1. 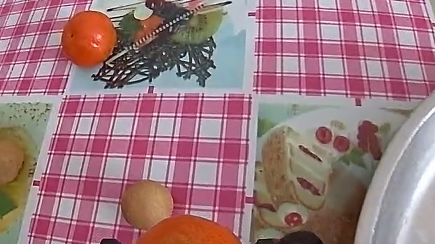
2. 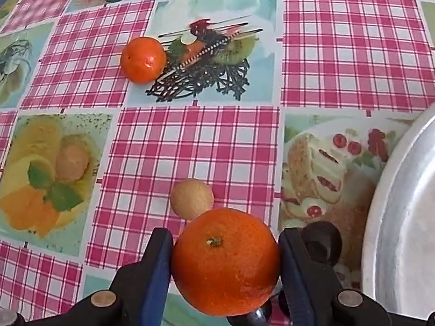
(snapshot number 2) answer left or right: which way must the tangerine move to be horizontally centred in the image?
right
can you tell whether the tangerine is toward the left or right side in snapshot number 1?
left
